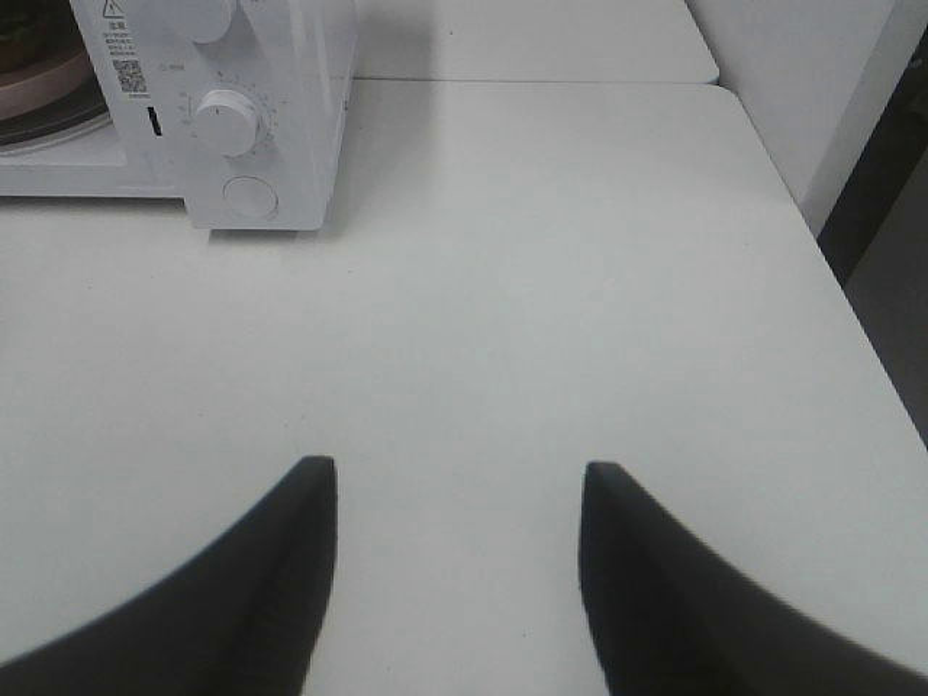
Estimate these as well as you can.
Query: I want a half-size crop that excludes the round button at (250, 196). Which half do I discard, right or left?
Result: left
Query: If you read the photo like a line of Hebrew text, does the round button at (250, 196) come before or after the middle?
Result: after
